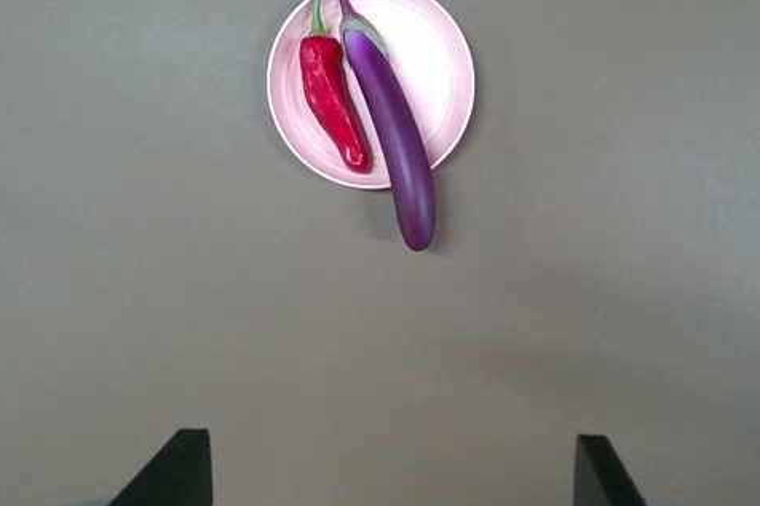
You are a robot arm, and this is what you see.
[INFO] end effector to the eggplant located at column 407, row 165 axial: 40 cm
[INFO] Vertical direction from the gripper's centerline to the eggplant located at column 407, row 165 in wrist view: Up
